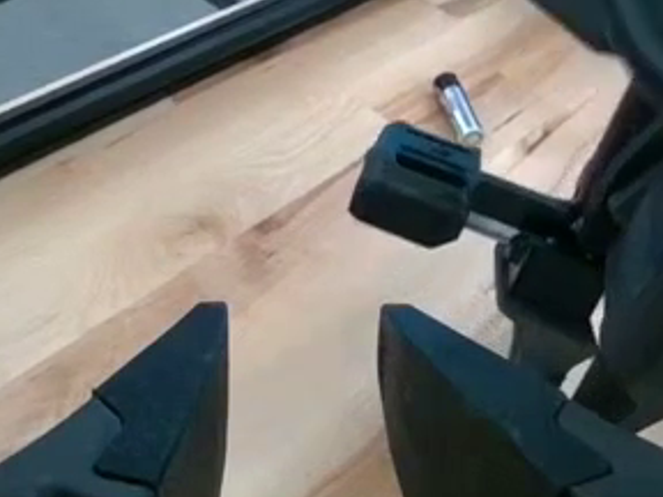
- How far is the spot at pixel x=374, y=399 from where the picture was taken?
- 29.8 centimeters
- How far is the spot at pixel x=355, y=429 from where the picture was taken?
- 28.8 centimeters
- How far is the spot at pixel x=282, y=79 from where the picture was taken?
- 41.6 centimeters
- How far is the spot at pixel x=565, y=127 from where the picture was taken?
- 43.3 centimeters
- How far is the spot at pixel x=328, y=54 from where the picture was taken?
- 43.8 centimeters
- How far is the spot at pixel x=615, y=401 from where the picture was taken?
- 24.9 centimeters
